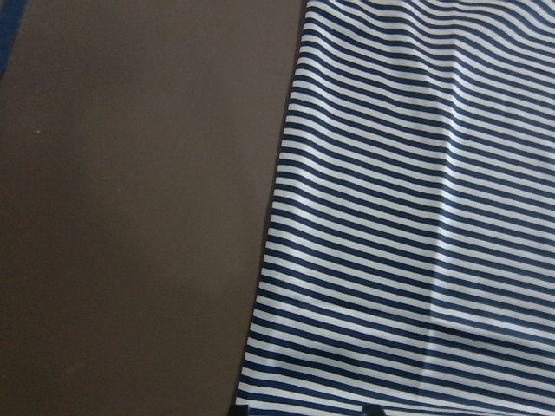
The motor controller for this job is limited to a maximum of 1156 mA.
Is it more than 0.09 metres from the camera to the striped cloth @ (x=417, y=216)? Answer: yes
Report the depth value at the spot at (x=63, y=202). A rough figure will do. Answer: approximately 0.18 metres
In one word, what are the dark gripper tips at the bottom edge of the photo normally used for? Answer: Grasping
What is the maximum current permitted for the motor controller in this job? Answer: The maximum permitted current is 1156 mA.
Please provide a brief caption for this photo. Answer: Striped cloth on a brown surface
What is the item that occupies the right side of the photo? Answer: A navy and white striped cloth
